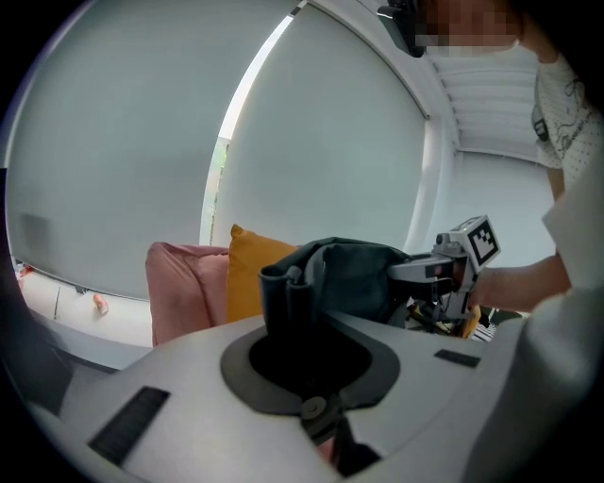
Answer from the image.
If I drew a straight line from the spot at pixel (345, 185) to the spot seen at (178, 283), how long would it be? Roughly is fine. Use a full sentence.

A string stretched from the spot at pixel (345, 185) to the spot seen at (178, 283) would measure 86 cm.

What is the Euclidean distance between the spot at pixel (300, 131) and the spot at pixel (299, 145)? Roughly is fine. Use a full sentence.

As the crow flies, the spot at pixel (300, 131) to the spot at pixel (299, 145) is 7 cm.

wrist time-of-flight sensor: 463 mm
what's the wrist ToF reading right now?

The wrist time-of-flight sensor reads 463 mm.

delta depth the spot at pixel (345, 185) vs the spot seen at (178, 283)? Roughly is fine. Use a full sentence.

Behind the spot seen at (178, 283), at a greater camera distance, sits the spot at pixel (345, 185), by 53 cm.

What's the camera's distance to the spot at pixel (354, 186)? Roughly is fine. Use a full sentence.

The distance from the camera to the spot at pixel (354, 186) comes out to 82 cm.

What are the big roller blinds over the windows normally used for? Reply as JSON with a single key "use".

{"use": "blocking or softening light through the windows and giving privacy"}

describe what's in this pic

A fisheye view of a person on the right using a hand-held gripper with a square black-and-white marker on a dark fabric item, with pink and yellow cushion-like items and large windows with lowered blinds behind.

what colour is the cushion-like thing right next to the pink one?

It's mustard yellow.

